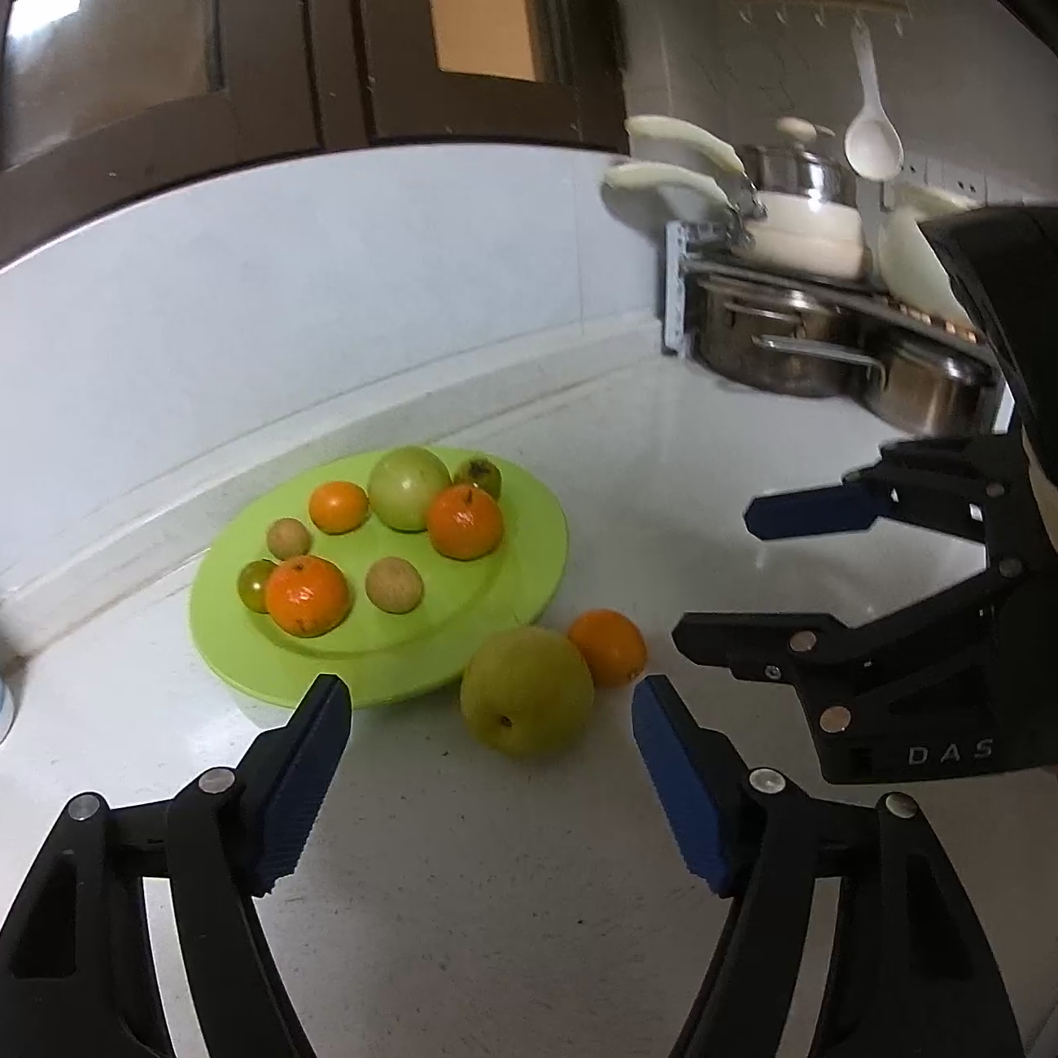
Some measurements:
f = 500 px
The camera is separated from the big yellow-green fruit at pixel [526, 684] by 16.3 centimeters.
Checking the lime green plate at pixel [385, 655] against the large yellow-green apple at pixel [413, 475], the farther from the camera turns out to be the large yellow-green apple.
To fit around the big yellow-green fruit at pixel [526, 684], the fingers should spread 4.7 centimeters.
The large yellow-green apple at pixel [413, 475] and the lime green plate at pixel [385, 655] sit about 10.6 centimeters from each other.
